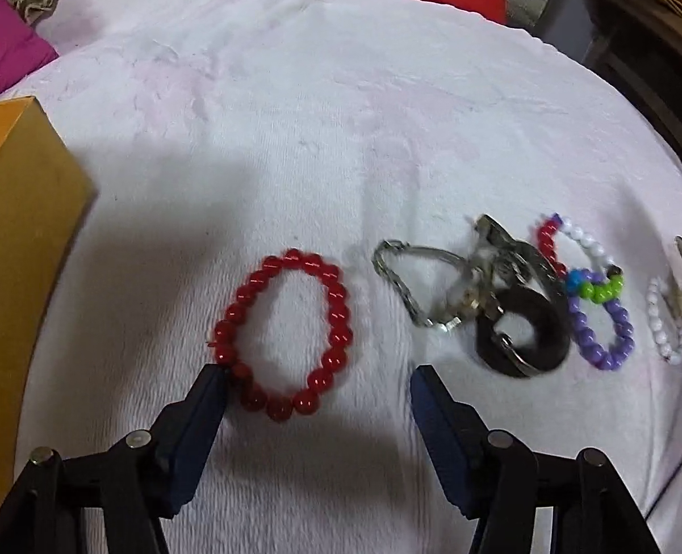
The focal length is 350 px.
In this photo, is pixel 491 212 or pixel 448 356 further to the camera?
pixel 491 212

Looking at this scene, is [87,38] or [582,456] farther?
[87,38]

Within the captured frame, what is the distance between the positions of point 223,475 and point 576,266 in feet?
0.668

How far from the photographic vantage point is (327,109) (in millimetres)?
198

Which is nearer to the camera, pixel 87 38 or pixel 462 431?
pixel 462 431

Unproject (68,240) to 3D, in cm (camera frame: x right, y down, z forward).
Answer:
(-13.1, -1.8, 13.0)

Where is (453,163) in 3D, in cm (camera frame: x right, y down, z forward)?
(6.6, -6.6, 18.9)

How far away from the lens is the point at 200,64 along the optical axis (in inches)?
8.44

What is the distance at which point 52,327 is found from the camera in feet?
0.361

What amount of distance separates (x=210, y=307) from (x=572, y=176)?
0.253 meters

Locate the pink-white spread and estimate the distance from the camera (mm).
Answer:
(316, 131), 187 mm

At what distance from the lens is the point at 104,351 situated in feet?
0.369

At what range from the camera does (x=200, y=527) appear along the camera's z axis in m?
0.092

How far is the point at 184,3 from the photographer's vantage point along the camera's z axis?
302 mm

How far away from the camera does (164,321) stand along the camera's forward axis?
0.408 feet

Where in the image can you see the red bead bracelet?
[285, 332]

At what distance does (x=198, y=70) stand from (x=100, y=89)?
0.082m

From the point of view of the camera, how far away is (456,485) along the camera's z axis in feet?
0.236

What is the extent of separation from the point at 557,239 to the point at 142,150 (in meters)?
0.246
